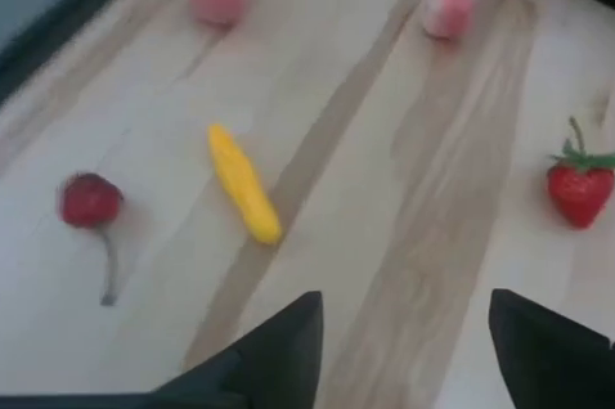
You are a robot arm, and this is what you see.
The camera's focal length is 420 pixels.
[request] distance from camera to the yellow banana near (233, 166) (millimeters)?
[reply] Approximately 187 mm.
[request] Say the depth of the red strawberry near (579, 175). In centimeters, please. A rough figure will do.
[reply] That's 21 cm.
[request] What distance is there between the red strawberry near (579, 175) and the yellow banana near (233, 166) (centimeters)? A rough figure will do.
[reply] It's about 17 cm.
